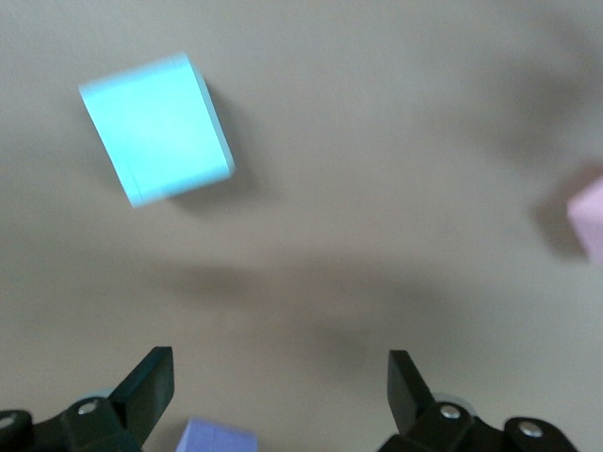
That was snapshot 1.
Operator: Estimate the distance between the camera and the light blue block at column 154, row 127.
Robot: Approx. 192 mm
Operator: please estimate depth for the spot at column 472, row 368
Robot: Approx. 328 mm
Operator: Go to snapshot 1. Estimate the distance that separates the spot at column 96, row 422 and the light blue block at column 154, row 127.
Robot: Approx. 144 mm
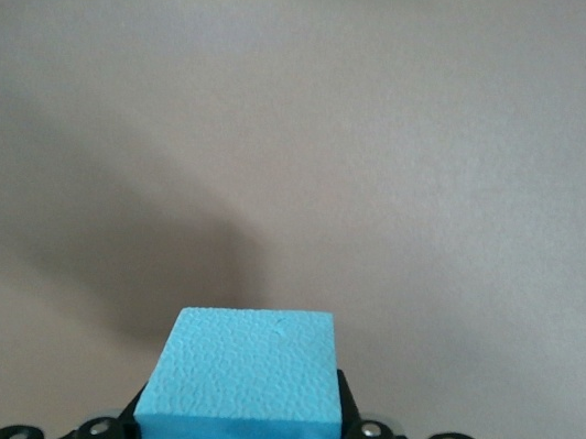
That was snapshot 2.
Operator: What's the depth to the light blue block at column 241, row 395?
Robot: Approx. 120 mm
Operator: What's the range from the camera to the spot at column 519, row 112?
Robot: Approx. 203 mm
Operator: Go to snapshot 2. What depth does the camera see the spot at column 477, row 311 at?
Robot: Approx. 229 mm
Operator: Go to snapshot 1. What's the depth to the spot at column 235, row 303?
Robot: Approx. 283 mm
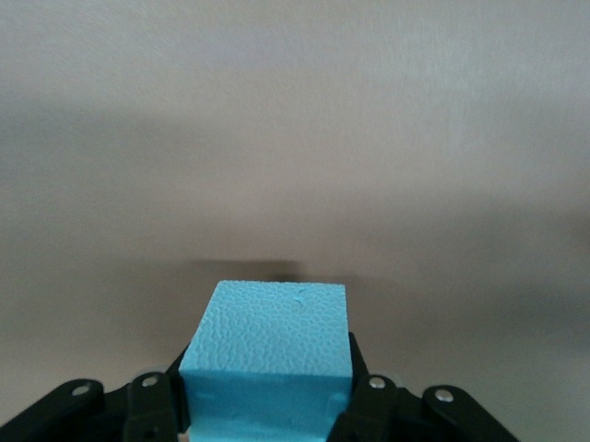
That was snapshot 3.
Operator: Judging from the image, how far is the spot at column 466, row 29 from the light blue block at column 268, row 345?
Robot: Approx. 168 mm
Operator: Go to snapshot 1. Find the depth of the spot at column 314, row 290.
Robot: Approx. 289 mm
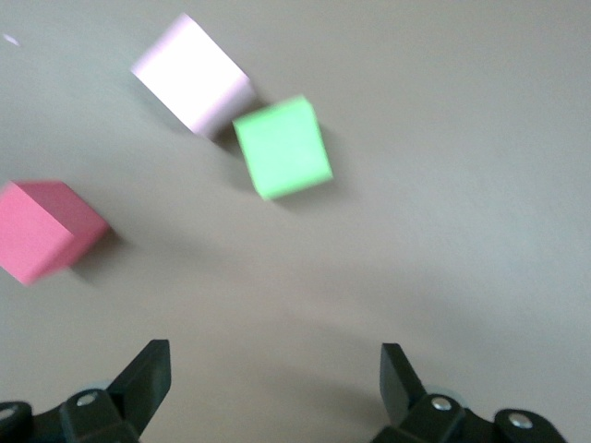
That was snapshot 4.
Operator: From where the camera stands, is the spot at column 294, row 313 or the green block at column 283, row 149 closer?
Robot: The green block at column 283, row 149
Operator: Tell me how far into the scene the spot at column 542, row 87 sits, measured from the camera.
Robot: Approx. 334 mm
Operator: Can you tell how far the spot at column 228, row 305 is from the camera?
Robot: Approx. 350 mm
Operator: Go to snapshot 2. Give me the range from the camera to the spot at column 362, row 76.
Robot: Approx. 194 mm
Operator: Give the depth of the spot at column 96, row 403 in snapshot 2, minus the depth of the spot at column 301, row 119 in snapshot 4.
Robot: -42 mm
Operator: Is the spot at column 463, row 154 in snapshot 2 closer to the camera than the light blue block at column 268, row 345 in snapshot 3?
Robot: No
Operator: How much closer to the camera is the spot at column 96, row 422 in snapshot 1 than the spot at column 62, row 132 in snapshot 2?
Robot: 93 mm
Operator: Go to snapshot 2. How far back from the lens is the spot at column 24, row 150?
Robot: Approx. 192 mm
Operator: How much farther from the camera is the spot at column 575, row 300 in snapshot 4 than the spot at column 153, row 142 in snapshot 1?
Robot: 166 mm
